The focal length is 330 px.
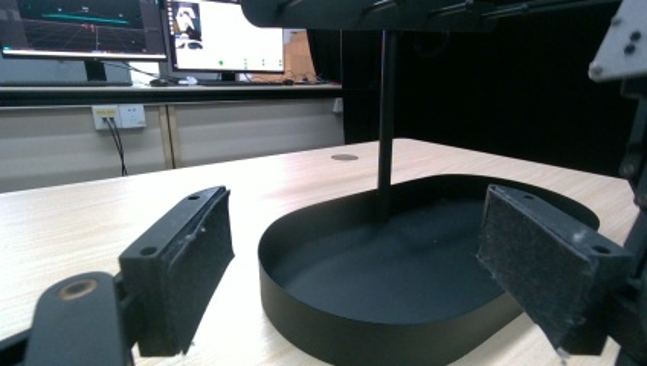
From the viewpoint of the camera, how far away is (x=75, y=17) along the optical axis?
4.541 ft

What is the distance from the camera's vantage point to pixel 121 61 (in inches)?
60.40

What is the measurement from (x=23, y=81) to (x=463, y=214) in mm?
1761

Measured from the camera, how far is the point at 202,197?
92 mm

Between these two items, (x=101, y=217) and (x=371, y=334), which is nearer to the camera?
(x=371, y=334)

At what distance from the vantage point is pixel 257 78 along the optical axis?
1892 mm

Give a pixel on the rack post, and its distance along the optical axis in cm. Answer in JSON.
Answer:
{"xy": [388, 130], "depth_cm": 29.4}

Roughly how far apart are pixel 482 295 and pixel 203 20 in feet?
5.84

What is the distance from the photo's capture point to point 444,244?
0.28m

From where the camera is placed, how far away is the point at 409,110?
1331 mm

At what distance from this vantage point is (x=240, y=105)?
4.925 ft

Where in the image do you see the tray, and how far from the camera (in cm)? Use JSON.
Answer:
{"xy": [366, 336], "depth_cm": 15.5}

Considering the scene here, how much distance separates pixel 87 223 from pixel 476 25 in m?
0.41

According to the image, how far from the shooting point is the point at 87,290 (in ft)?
0.20

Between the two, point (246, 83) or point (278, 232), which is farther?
point (246, 83)

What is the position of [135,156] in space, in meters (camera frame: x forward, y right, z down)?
(1.337, -0.766, -0.110)

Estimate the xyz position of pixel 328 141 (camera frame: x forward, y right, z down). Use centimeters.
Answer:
(179.7, 2.7, -22.9)

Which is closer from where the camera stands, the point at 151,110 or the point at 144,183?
the point at 144,183

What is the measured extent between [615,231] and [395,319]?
28.4 cm
